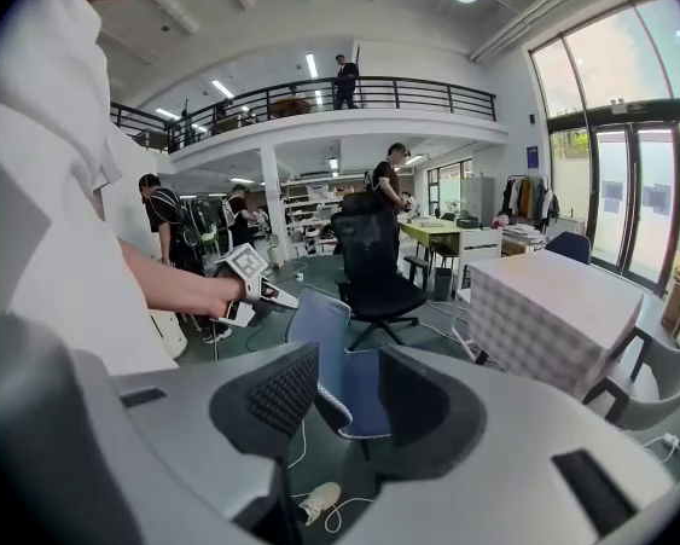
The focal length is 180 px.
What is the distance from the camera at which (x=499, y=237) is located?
1020mm

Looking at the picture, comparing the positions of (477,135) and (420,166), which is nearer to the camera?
(477,135)

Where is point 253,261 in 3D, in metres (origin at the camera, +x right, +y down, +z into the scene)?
(-0.180, -0.021, 0.361)

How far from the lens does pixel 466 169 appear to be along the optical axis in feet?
13.959

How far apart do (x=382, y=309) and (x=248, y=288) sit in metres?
0.899

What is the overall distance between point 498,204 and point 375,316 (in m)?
4.666

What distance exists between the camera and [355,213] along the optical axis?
4.522 feet

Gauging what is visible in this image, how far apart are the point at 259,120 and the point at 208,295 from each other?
4.580m

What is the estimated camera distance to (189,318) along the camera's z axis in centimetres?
204.4

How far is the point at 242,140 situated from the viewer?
2.911 metres

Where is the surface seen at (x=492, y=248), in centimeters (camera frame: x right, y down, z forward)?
(107.4, -15.6, 104.6)

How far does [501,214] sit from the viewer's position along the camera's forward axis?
2.863 meters

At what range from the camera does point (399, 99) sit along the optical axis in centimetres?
269.5

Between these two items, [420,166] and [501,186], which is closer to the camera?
[501,186]

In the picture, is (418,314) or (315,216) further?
(315,216)

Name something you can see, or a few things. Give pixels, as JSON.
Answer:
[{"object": "table", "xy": [552, 307]}, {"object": "chair", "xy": [320, 323]}]

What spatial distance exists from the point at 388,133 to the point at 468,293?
3.285m

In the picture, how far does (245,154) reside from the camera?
338.5cm
